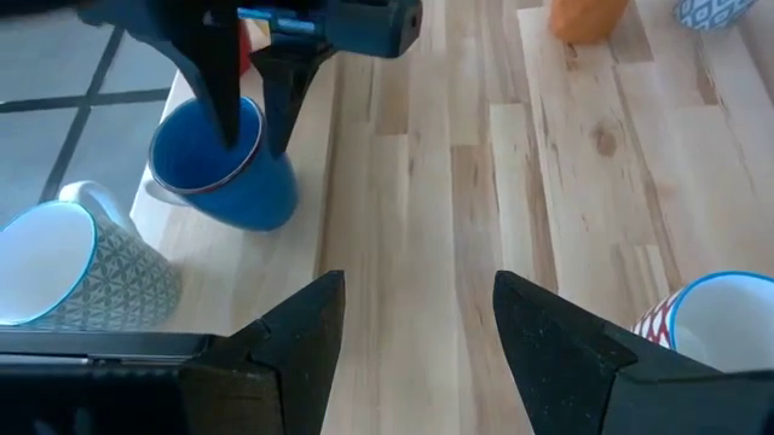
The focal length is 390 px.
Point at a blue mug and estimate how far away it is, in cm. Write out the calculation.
Location: (235, 183)
Edges: (209, 214), (250, 100)
Apparent span = sqrt((250 - 209)**2 + (214 - 100)**2) = 121 px
Physical span ~ 8.7 cm
Depth = focal length * physical span / apparent span = 390 * 8.7 / 121 = 28.0 cm
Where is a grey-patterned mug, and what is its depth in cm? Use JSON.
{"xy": [87, 282], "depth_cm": 24.5}
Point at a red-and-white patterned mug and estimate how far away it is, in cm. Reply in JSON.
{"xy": [710, 322], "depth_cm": 27.5}
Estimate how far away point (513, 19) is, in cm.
47.4
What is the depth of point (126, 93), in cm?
171.6
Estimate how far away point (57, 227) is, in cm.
27.1
